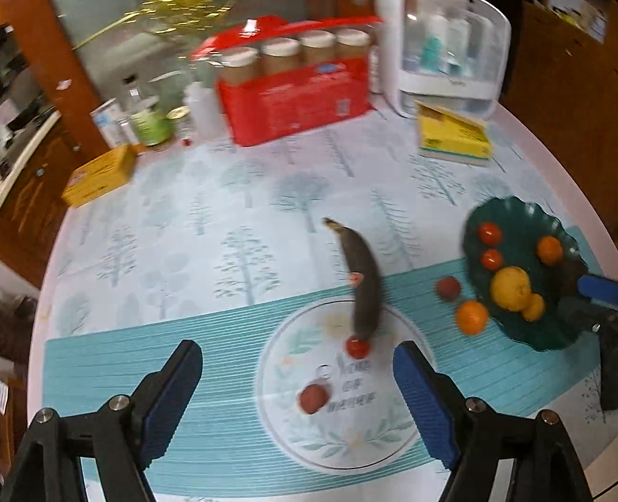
> Is the camera more than 800mm away from point <295, 183>? Answer yes or no.
no
> Tell me the distance from the viewpoint to point <309, 59>.
404mm
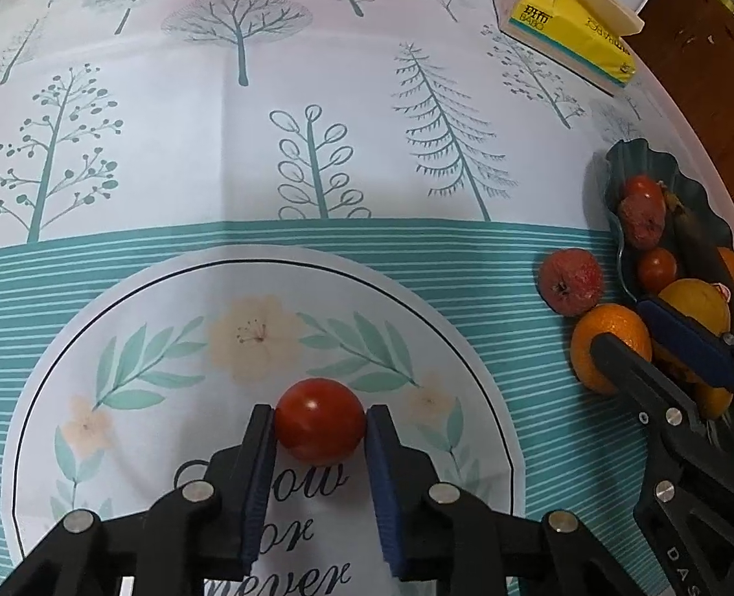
> Is the camera more than 500mm away from point <521, 130>? Answer yes or no.
no
> Tell me the distance from the viewpoint to point <556, 508>.
142mm
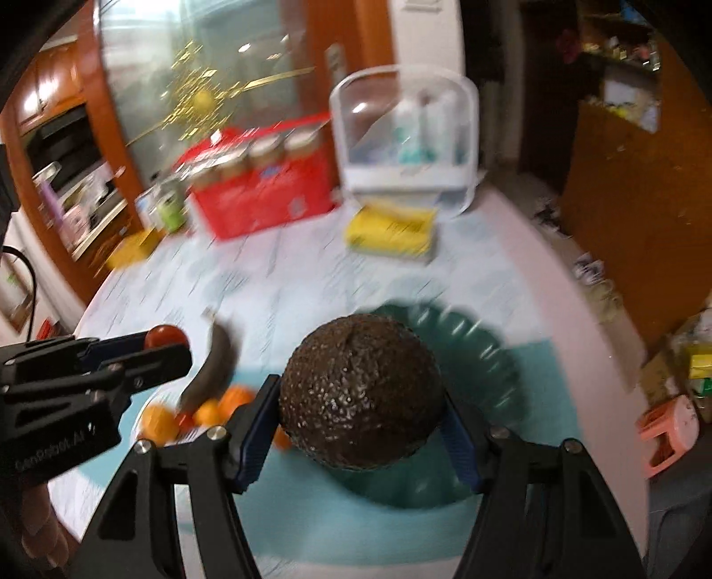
> Is the camera more than 320mm away from point <307, 220>? Answer yes or no.
yes
> Tell me the distance from the viewpoint to point <467, 295>.
365mm
